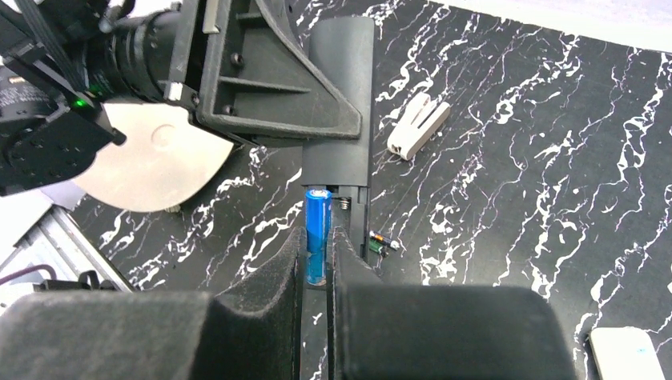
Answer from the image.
<question>Is pixel <78, 85> more in the foreground than pixel <166, 177>?
[a] No [b] Yes</question>
<answer>b</answer>
<question>Report the depth value at pixel <66, 207>.
[a] 64.1 cm [b] 40.0 cm</question>
<answer>a</answer>
<question>What is the Euclidean distance between pixel <261, 37> and pixel <78, 85>?
[a] 12.7 cm [b] 1.9 cm [c] 6.8 cm [d] 3.6 cm</question>
<answer>a</answer>
<question>Is pixel <261, 37> in excess of 37 cm from the lens?
[a] No [b] Yes</question>
<answer>a</answer>
